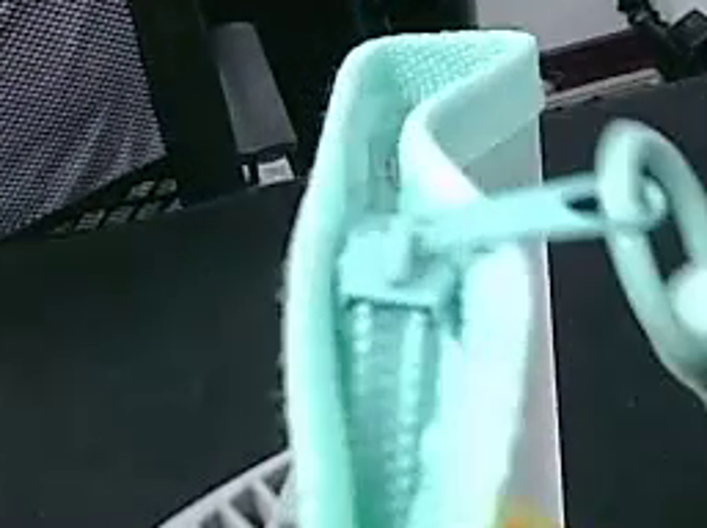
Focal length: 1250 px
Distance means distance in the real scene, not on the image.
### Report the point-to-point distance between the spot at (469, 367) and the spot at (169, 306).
385 mm.

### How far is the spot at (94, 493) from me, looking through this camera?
421 mm.

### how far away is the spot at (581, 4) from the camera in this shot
2038 mm.

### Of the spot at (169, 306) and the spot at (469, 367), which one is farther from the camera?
The spot at (169, 306).

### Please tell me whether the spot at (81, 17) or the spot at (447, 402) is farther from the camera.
The spot at (81, 17).

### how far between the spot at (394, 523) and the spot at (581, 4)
2014 mm.

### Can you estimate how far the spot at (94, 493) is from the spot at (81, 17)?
362 mm.

